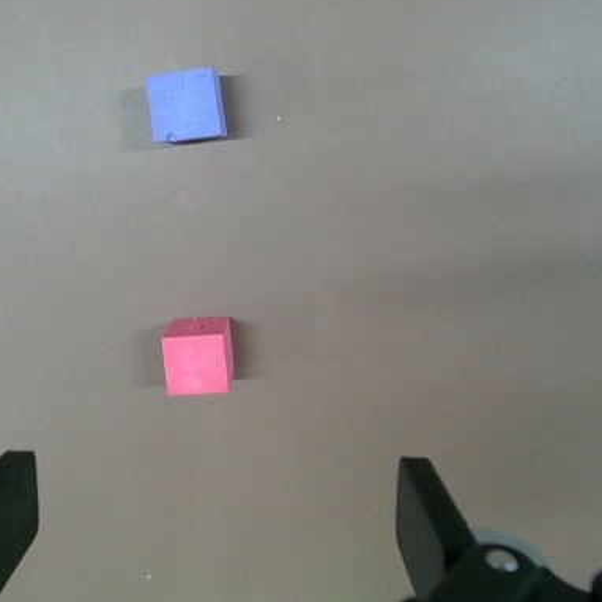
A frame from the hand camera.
In the photo, does the pinkish-red cube located at (197,341) need to be moved right or left to come in line with the stationary gripper?
right
Which horizontal direction in the frame should the gripper slide to get away from the purple-blue cube located at (186,104)?
right
Toward the purple-blue cube located at (186,104) in the image: is the pinkish-red cube located at (197,341) moved up or down?
up
gripper goes 200 mm forward, fingertips short of the pinkish-red cube located at (197,341)? (yes/no)
yes
